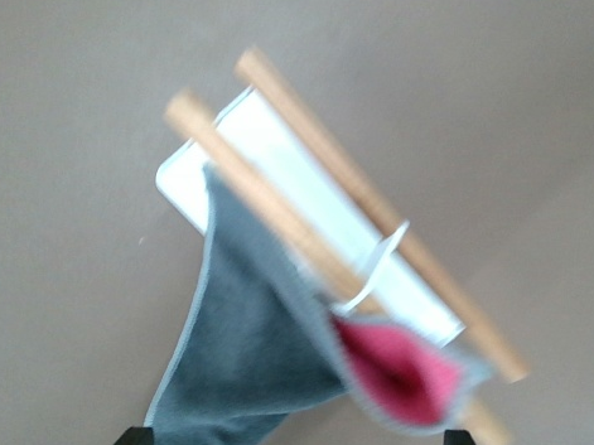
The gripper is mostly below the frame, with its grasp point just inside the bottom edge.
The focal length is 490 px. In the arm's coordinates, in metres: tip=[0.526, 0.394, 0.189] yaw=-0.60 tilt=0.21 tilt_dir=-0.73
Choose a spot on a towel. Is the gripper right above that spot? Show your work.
Towel: pixel (266, 352)
Spot straight below the gripper: (265, 315)
Offset right in the picture ≈ 0.000 m
Offset up in the picture ≈ -0.027 m
Picture right, in the arm's axes = (cos(yaw), sin(yaw)) = (cos(-0.60), sin(-0.60)) = (0.825, -0.565)
Picture up, in the arm's axes = (-sin(yaw), cos(yaw)) = (0.565, 0.825)
Move = offset right · picture right + offset up · picture up = 0.000 · (0.825, -0.565) + (-0.027) · (0.565, 0.825) = (-0.015, -0.022) m
New position = tip + move = (0.526, 0.394) + (-0.015, -0.022) = (0.511, 0.372) m
Length of the move = √((-0.015)² + (-0.022)²) = 0.027 m
Lined up (within 0.02 m)? 0.027 ≥ 0.02, so no
